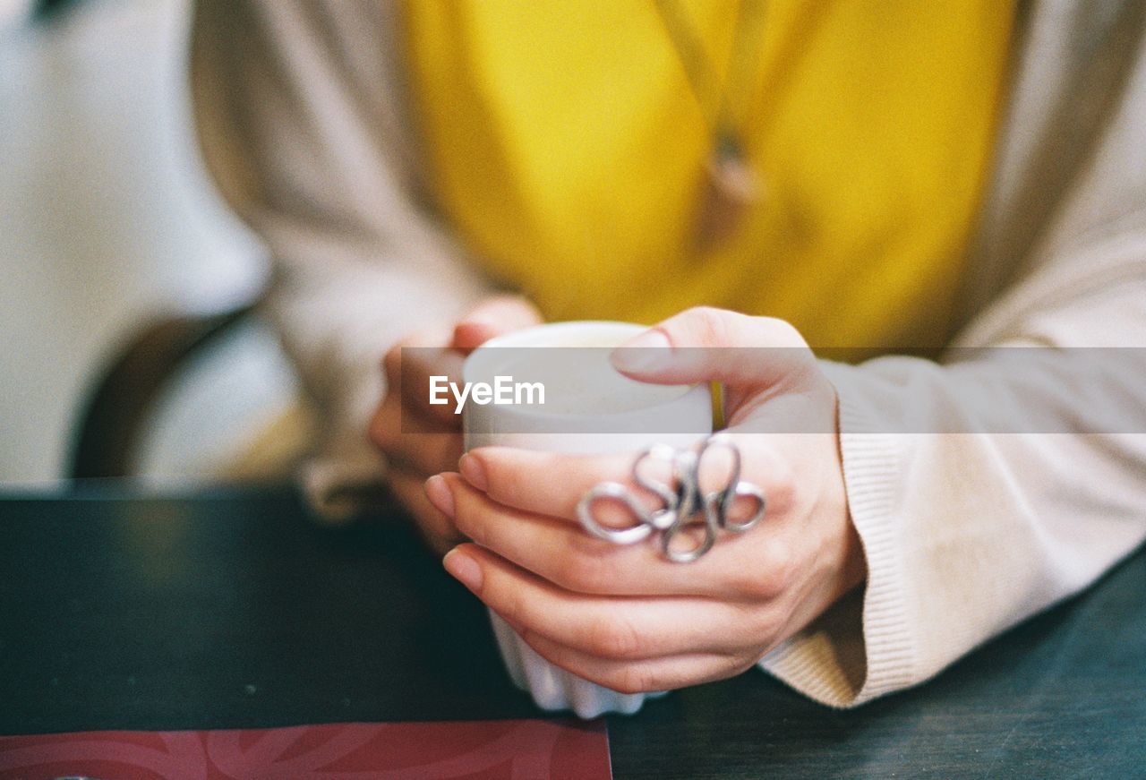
The estimate for the length of the white ceramic cup is 4.3 in.
A gripper closing on the white ceramic cup needs an opening of about 2.7 in.
Depth comparison of the white ceramic cup and the pendant on necklace: the farther is the pendant on necklace.
Based on the photo, the length of the pendant on necklace is estimated at 2.0 in.
distance from the pendant on necklace seen at (725, 192) to the white ceramic cup seen at (576, 435) is roughly 9.2 in
